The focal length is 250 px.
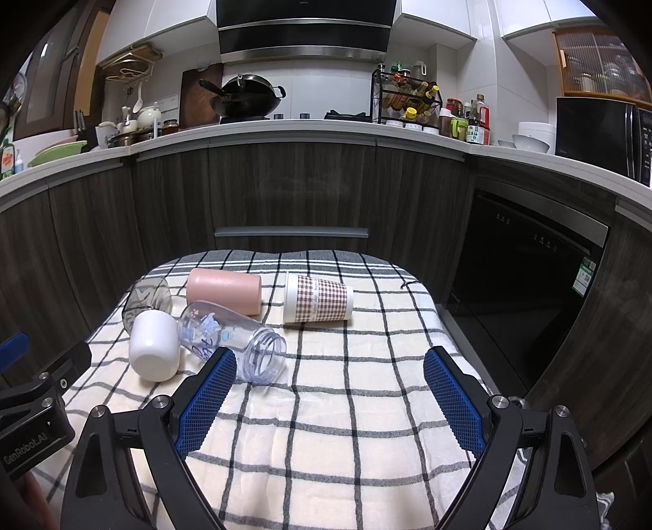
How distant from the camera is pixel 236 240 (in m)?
0.913

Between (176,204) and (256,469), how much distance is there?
97.1cm

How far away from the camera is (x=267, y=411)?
226 mm

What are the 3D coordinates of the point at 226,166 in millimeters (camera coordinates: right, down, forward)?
(-371, -408, 778)

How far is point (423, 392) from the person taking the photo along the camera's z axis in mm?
252

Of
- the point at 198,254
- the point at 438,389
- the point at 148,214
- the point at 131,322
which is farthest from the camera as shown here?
the point at 148,214

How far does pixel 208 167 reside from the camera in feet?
2.530

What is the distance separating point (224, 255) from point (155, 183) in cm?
59.0

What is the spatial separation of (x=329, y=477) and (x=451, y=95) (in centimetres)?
163.1

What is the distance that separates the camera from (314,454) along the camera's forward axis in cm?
18.8

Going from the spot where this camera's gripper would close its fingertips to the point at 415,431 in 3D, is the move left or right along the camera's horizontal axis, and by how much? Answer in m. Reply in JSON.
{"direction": "right", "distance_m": 0.084}

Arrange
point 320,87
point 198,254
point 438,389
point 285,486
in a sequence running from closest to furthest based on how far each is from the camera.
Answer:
point 438,389 < point 285,486 < point 198,254 < point 320,87

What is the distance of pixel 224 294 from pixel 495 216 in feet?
2.785

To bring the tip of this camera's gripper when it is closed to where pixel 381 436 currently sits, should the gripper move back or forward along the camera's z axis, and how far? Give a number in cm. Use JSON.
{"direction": "forward", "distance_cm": 7.8}

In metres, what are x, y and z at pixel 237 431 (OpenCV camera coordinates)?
(-0.090, 0.147, 0.200)

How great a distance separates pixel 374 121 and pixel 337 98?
0.995 ft

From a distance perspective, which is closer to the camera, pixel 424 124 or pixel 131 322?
pixel 131 322

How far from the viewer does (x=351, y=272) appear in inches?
20.00

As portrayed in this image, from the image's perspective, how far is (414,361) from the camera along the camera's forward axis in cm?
29.9

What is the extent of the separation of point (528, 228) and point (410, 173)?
465 millimetres

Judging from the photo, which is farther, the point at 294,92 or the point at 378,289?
the point at 294,92

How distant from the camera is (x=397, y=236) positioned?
0.951 meters

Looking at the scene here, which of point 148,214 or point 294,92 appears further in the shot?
point 294,92

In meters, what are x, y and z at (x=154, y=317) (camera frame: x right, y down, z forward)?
(-0.209, 0.044, 0.243)

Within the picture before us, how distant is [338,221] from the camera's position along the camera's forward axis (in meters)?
0.915

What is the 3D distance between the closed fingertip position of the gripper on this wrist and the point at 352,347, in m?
0.201

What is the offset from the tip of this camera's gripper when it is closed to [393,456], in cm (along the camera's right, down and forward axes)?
(5.8, 12.7, 5.7)
